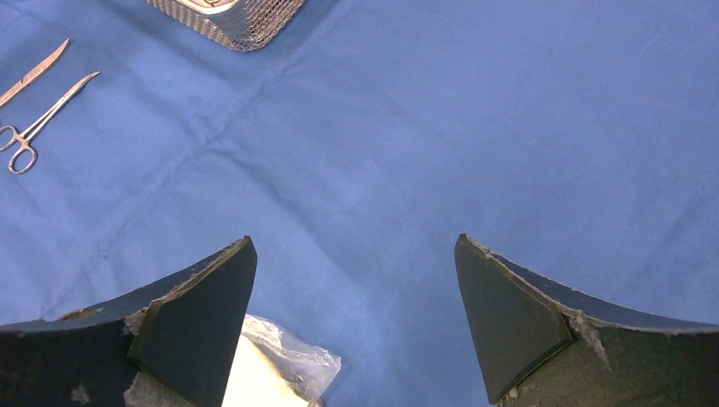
Input: Should you shift left or right to be lined up with the pointed tweezers?
Output: Left.
Input: Looking at this frame, how far are the fingertips from the cloth at pixel (426, 120)? No need to be exact.
Output: Approximately 7 in.
Input: How far in front of the tool tip does the pointed tweezers sit along the tool axis, ignoring sideways offset? No need to be exact.
Output: Approximately 11 in.
